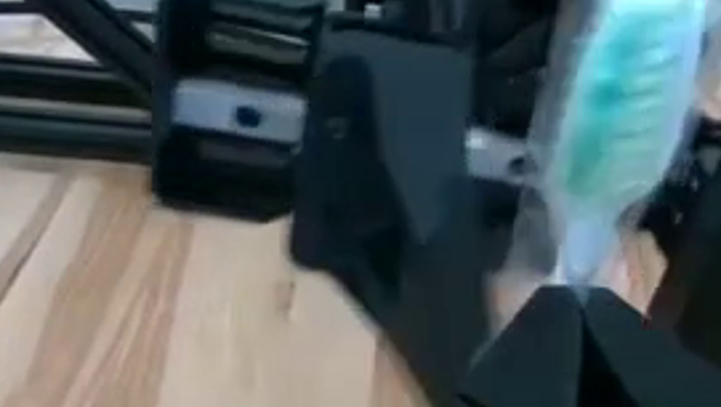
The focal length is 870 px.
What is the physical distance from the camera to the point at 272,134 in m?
0.196

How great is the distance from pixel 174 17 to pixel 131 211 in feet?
1.062

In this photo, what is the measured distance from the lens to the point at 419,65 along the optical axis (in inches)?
6.59

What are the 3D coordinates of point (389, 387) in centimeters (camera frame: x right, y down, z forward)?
(1.5, 8.3, 40.0)

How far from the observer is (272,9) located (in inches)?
6.99

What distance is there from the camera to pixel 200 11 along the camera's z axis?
0.181 meters

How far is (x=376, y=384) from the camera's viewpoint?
402mm

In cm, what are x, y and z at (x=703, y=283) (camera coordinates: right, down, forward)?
(7.1, 1.7, 17.0)

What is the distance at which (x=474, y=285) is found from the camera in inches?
5.74

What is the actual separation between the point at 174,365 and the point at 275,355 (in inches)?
1.75

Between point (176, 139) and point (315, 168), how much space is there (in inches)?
1.39

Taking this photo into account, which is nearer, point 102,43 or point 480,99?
point 480,99

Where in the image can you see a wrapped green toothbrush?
(613,91)

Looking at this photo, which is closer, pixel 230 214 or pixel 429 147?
pixel 429 147

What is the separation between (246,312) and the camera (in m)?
0.435

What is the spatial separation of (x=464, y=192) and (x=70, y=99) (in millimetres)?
443

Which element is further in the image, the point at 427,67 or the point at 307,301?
the point at 307,301

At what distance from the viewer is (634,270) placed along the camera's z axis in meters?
0.464
